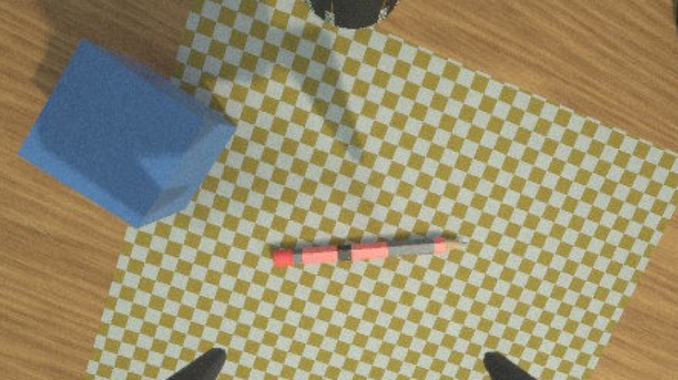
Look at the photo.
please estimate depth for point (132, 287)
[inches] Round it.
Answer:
9 in.
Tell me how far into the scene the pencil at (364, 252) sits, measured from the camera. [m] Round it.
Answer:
0.21 m.
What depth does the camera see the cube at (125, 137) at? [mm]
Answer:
163 mm.
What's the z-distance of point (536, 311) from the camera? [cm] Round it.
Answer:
22 cm.
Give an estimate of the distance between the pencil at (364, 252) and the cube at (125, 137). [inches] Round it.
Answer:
5 in.
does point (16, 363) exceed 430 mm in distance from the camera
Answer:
No.
